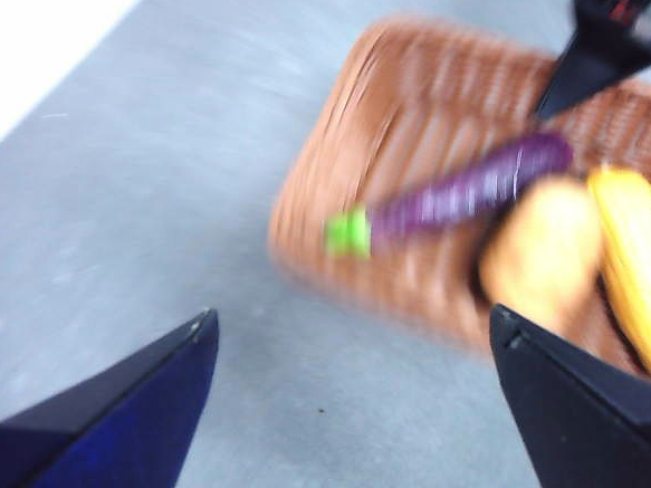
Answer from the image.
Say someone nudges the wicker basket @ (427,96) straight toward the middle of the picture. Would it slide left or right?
left

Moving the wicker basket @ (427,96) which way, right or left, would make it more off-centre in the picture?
right

